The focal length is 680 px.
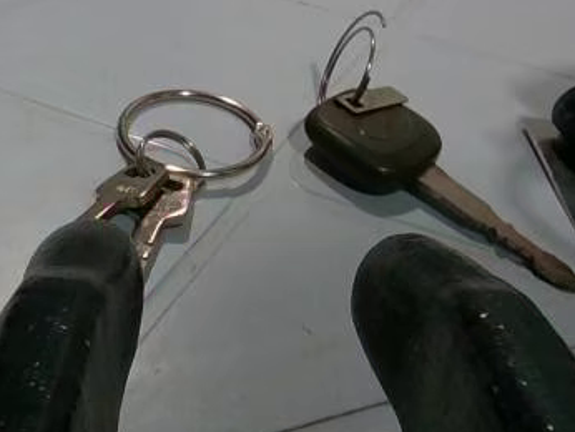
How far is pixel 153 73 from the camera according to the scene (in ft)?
0.640

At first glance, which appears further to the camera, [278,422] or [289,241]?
[289,241]

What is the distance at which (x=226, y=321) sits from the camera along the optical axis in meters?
0.134

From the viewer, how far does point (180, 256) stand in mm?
144

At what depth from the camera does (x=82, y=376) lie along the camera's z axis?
0.064m

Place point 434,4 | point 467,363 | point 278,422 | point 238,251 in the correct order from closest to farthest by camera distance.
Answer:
point 467,363 < point 278,422 < point 238,251 < point 434,4

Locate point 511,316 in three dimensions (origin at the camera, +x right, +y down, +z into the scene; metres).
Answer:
(0.023, 0.011, 0.075)

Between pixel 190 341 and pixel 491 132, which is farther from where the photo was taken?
pixel 491 132

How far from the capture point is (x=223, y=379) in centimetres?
12.4

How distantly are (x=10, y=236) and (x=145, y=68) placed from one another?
77mm

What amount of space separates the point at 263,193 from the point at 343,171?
2.3 centimetres

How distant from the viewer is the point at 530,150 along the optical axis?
0.205 m

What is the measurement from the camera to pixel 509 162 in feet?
0.649

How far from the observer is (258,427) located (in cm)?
11.9

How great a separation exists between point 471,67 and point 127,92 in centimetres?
12.1

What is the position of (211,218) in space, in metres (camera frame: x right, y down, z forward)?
(-0.018, 0.001, 0.155)

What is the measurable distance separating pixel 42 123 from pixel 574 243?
0.137 meters

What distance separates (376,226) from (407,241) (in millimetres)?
65

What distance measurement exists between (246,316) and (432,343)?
60 mm

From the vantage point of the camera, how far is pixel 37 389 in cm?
6.1

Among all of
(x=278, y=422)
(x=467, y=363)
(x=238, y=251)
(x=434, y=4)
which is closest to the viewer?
(x=467, y=363)

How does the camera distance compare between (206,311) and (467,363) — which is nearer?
(467,363)

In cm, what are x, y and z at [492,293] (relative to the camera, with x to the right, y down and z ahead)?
(2.3, 0.9, 7.9)
